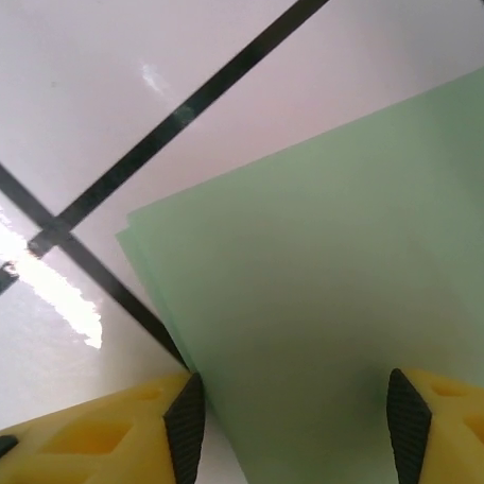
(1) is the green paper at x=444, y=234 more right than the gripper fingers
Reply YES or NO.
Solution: YES
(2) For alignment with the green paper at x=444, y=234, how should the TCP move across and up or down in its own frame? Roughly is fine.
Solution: You'd move 3 centimeters to the right and 3 centimeters up.
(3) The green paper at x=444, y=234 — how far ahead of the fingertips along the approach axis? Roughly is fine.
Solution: About 2 centimeters along the axis.
